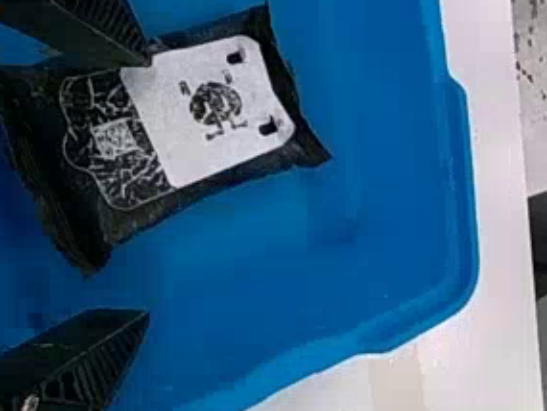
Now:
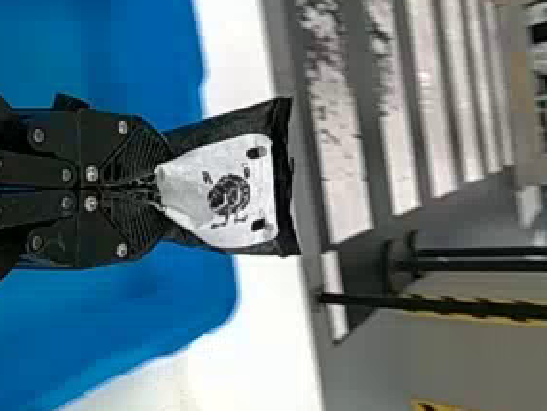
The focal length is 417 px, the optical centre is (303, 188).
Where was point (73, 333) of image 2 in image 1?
[251, 295]
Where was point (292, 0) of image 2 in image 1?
out of view
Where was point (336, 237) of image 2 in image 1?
[527, 192]
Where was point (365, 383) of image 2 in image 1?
[545, 361]
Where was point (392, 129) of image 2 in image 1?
out of view
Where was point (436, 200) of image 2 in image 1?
out of view
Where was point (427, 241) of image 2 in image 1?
out of view
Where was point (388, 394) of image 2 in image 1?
out of view
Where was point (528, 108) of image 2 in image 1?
out of view
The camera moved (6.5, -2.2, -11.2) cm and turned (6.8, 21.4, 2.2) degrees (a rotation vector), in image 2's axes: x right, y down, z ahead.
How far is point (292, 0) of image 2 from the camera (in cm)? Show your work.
Same point in image 1: out of view, so can't triangulate
Depth ≈ 187.6 cm
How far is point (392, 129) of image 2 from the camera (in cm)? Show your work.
Same point in image 1: out of view, so can't triangulate
Depth ≈ 262.7 cm
